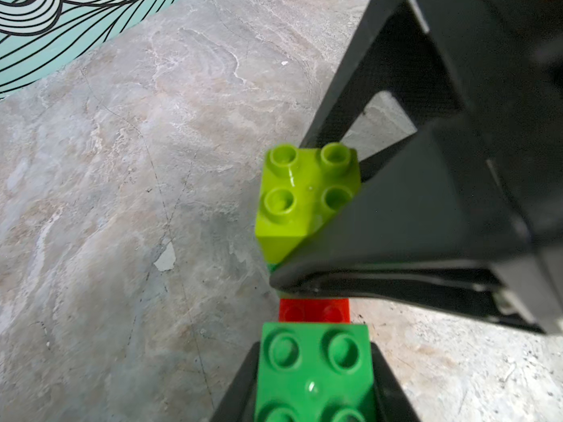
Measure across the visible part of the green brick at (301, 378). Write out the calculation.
True size ≈ 3.0 cm
Endpoints: (258, 378), (373, 378)
Size in the image = 373 - 258 = 115 px
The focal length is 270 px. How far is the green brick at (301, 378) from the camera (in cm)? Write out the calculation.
Depth = focal length * true size / size in the image = 270 * 3.0 / 115 = 7.0 cm
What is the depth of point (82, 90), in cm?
32.0
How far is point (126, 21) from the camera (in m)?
0.432
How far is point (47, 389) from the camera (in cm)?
15.9
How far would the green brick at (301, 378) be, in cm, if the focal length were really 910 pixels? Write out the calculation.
Depth = focal length * true size / size in the image = 910 * 3.0 / 115 = 23.7 cm
